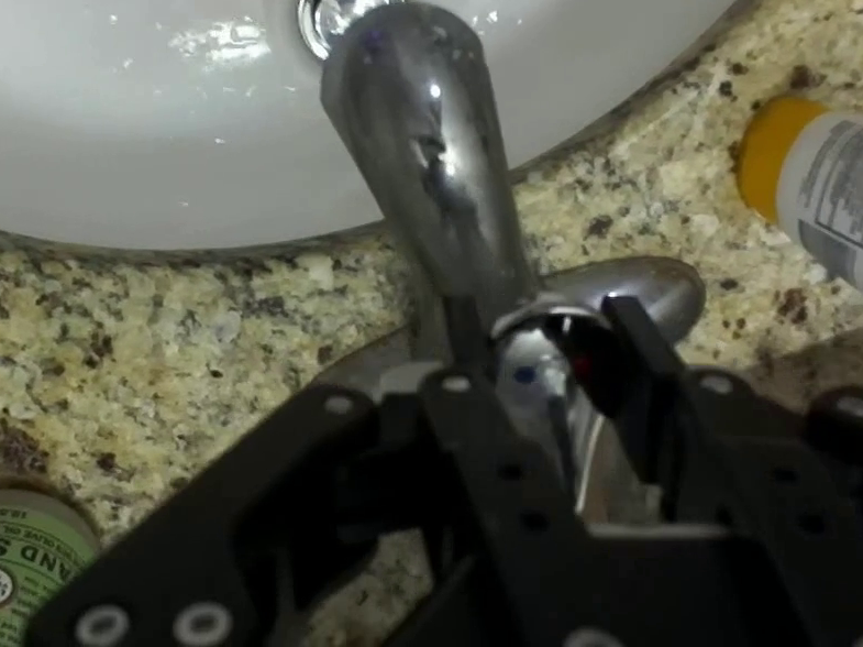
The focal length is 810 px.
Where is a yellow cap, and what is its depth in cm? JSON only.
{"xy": [787, 114], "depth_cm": 26.4}
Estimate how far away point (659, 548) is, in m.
0.096
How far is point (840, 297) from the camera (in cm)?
31.2
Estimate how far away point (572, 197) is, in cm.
28.2
